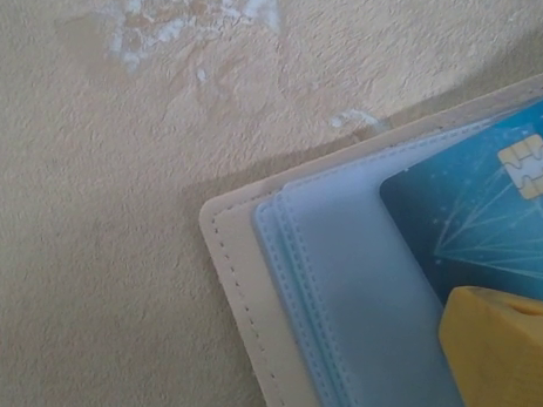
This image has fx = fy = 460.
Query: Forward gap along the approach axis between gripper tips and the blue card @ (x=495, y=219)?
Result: That'd be 1 cm.
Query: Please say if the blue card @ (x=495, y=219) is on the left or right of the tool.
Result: My answer: right.
